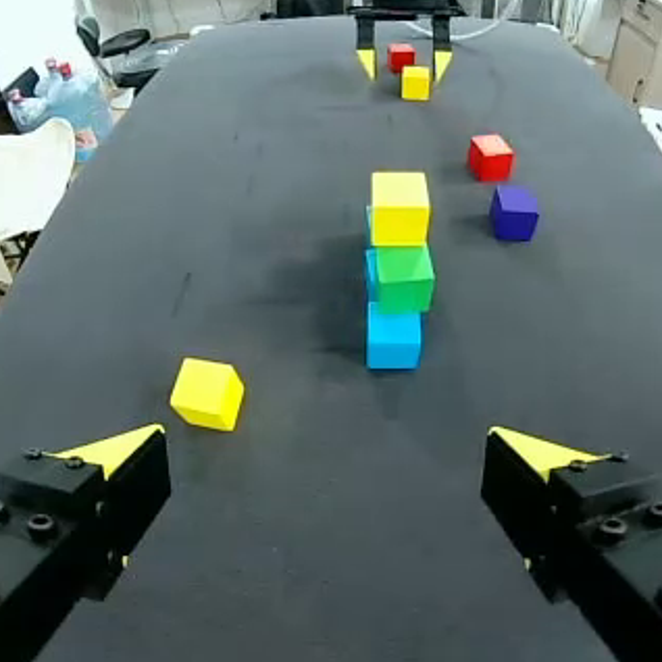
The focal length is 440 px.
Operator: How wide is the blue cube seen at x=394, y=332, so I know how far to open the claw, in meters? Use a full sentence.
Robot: A grasp on the blue cube seen at x=394, y=332 requires a jaw opening of about 0.031m.
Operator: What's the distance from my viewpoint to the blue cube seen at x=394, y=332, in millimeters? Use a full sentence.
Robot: Looking through the camera, the blue cube seen at x=394, y=332 is about 246mm away.
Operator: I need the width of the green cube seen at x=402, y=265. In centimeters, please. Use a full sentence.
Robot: Side to side, the width of the green cube seen at x=402, y=265 is about 3.1cm.
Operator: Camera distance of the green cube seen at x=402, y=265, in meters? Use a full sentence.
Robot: Measured from the camera, the green cube seen at x=402, y=265 is 0.238m away.
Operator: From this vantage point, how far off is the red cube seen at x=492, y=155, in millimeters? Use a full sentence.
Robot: Relative to the camera, the red cube seen at x=492, y=155 sits at a depth of 351mm.
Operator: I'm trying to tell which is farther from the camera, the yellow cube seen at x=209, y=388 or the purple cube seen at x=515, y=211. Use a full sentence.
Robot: Measured from the camera, the farther of the yellow cube seen at x=209, y=388 and the purple cube seen at x=515, y=211 is the purple cube.
